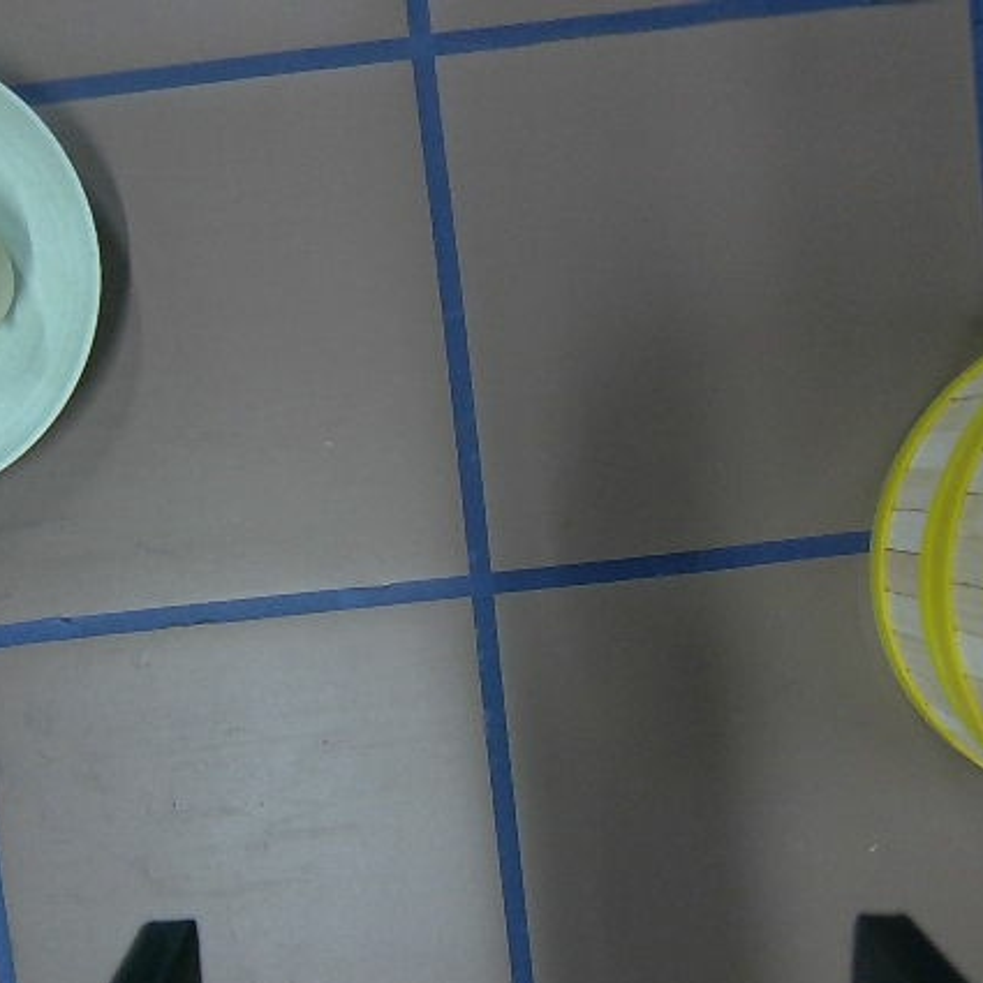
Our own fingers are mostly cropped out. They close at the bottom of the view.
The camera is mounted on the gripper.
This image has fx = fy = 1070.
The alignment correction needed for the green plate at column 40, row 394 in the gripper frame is 19.1 cm to the left and 9.4 cm up.
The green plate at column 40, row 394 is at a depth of 47.6 cm.
